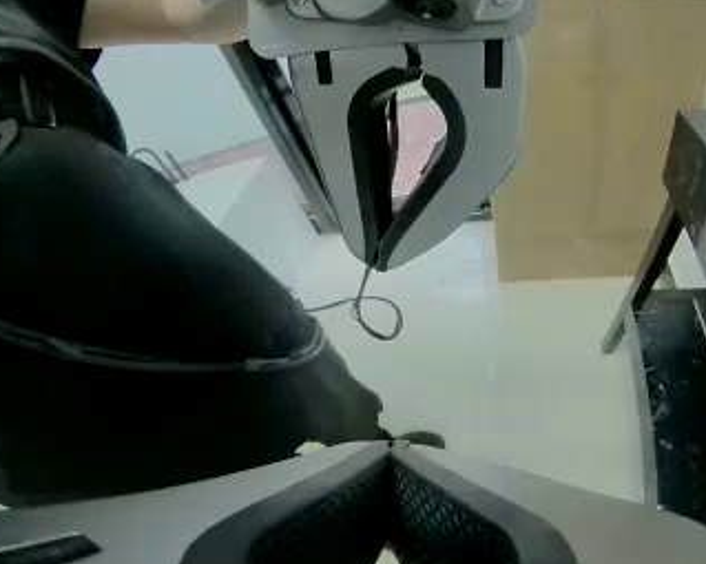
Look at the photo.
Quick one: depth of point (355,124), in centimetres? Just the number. 13.0
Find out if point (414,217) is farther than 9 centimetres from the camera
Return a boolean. true
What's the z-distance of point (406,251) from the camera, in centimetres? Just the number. 15.7
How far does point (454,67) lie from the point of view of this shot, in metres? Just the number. 0.104
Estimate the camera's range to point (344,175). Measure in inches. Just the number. 5.6
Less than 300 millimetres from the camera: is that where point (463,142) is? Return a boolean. true
